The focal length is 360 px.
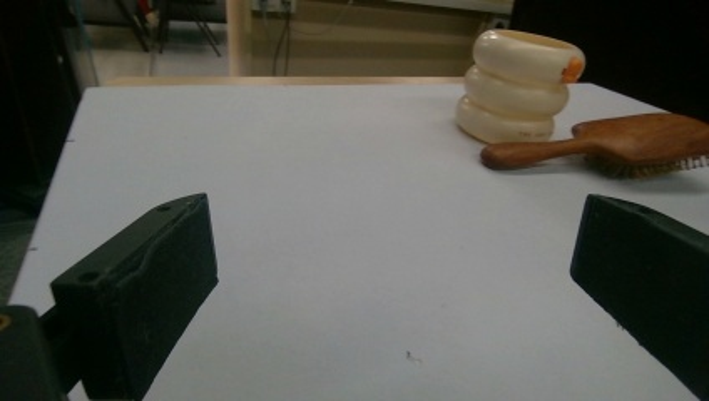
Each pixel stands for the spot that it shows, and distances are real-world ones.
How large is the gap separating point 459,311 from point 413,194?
109 millimetres

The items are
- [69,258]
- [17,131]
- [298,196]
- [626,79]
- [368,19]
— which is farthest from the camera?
[368,19]

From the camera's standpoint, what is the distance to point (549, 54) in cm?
31.7

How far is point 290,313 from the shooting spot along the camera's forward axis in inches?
6.91

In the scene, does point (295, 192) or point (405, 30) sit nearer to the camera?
point (295, 192)

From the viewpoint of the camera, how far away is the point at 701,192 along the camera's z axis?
0.35 m

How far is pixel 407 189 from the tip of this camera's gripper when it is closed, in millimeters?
173

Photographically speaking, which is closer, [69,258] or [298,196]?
[69,258]

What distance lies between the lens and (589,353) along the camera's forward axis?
177 millimetres

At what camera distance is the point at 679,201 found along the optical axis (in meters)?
0.33

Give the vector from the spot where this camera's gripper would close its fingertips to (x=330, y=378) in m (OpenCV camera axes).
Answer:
(-0.020, 0.072, 0.040)

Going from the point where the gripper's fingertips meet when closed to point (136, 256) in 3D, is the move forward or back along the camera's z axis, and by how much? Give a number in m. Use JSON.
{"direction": "back", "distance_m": 0.049}

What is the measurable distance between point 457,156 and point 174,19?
3.63 metres

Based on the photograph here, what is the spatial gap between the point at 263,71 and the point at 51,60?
0.72 meters

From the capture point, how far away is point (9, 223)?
1.11m

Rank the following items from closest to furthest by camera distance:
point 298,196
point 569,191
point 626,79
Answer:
point 298,196 < point 569,191 < point 626,79

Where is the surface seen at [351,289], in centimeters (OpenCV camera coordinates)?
(-0.1, 4.7, 19.3)

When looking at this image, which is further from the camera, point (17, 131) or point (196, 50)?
point (196, 50)

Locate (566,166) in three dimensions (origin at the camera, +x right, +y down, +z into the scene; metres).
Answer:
(0.210, -0.034, 0.358)

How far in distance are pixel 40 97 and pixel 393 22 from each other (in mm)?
1338

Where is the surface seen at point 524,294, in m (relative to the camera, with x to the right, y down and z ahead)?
(0.096, 0.053, 0.205)

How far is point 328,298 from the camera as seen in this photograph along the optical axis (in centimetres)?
18.6

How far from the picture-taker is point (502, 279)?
0.697ft

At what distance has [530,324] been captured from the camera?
0.19 meters

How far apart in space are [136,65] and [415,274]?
2973mm

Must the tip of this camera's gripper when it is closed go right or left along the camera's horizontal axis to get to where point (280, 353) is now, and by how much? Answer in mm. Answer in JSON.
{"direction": "left", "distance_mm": 42}

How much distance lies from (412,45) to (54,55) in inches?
53.42
